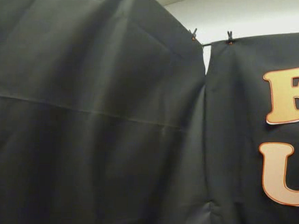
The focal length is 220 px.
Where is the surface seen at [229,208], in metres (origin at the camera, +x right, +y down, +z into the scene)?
(0.369, 0.539, 0.921)

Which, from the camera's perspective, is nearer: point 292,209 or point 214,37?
point 292,209

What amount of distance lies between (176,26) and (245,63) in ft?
1.456

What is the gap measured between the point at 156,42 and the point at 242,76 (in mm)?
510

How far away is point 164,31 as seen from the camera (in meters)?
0.944

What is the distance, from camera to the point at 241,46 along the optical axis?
1.150 metres

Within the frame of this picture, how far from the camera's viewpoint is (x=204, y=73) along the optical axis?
1.232 meters

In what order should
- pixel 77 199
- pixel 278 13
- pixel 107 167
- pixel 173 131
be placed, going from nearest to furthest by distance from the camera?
pixel 77 199 → pixel 107 167 → pixel 173 131 → pixel 278 13

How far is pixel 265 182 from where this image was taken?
81.5 cm

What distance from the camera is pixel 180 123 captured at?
3.253 feet

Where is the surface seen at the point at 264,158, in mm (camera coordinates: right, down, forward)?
(509, 237, 850)

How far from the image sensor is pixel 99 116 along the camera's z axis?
25.92 inches

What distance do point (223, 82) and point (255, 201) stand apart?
73.5 cm

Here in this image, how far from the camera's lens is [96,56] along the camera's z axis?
65.9 cm

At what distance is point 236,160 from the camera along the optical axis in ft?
3.213

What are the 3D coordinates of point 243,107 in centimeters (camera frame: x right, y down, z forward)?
(46.5, -3.4, 101.9)

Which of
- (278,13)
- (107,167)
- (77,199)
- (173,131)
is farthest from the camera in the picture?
(278,13)

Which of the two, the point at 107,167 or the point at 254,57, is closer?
the point at 107,167

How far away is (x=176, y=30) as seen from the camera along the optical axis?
3.380 ft

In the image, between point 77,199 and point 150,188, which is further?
point 150,188

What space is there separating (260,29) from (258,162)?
0.924m

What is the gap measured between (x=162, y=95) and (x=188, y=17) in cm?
110.5

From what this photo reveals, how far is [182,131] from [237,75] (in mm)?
469
